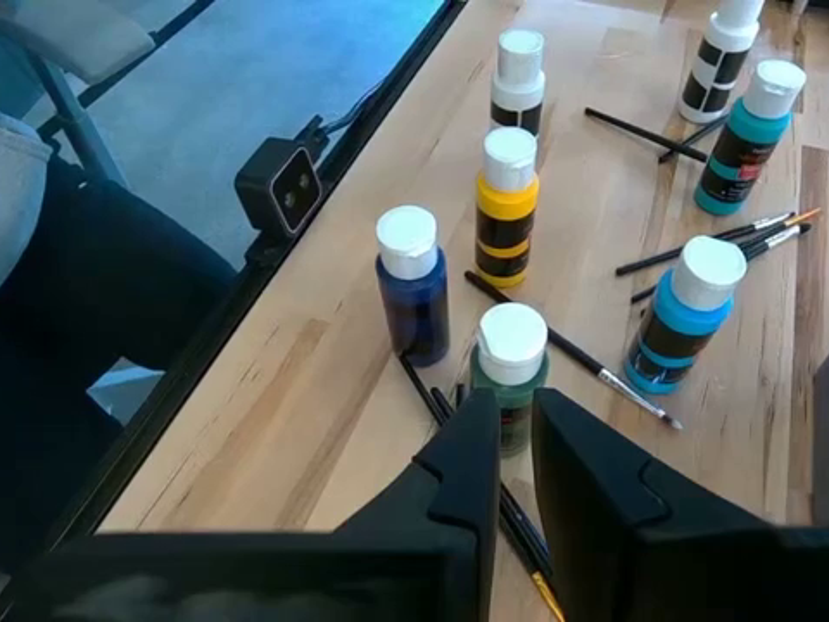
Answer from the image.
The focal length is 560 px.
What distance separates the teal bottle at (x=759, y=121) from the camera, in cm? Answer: Roughly 32.9 cm from the viewpoint.
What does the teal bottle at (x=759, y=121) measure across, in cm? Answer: My estimate is 3.2 cm.
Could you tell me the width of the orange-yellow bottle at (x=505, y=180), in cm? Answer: roughly 3.1 cm
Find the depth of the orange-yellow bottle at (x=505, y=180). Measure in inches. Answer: Looks like 11.2 in.
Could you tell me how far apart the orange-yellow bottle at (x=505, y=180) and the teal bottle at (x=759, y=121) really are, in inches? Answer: Estimated: 6.6 in.
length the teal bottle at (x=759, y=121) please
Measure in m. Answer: About 0.100 m, I think.
